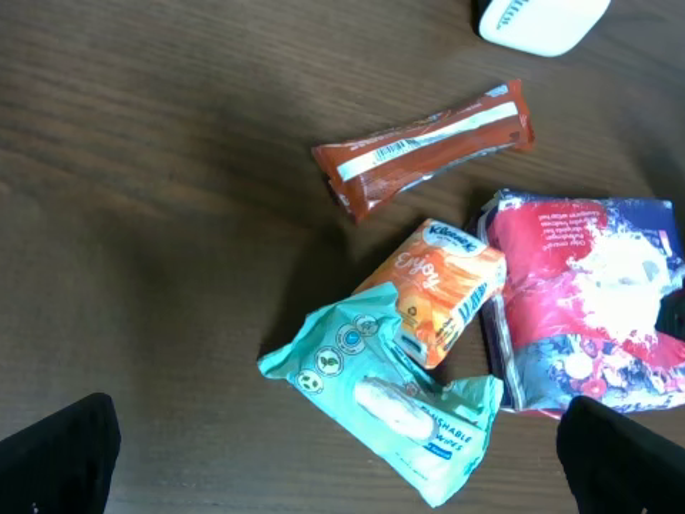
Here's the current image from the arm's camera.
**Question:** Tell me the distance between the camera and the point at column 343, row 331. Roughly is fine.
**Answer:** The point at column 343, row 331 sits 213 mm from the camera.

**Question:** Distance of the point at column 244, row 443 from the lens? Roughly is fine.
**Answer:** The estimated depth of the point at column 244, row 443 from the camera is 227 mm.

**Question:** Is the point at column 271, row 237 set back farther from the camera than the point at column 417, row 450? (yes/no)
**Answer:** Yes.

